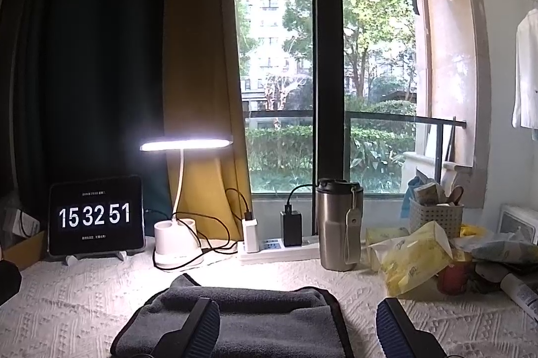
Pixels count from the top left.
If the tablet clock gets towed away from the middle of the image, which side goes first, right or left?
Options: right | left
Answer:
left
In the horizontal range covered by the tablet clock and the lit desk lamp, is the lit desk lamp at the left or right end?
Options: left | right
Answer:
right
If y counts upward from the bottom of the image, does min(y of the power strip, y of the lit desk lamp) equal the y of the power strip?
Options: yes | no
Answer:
yes
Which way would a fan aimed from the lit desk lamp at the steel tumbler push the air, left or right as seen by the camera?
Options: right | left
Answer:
right
